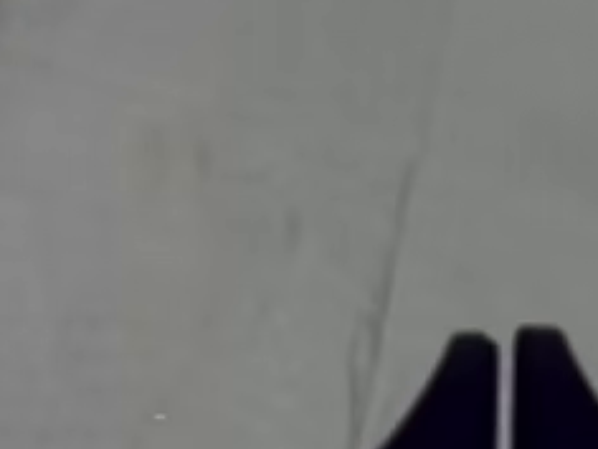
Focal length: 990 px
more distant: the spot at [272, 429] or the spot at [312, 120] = The spot at [312, 120]
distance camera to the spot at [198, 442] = 27.6cm
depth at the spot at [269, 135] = 34.9cm
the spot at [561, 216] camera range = 33.4cm
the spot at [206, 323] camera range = 30.0cm
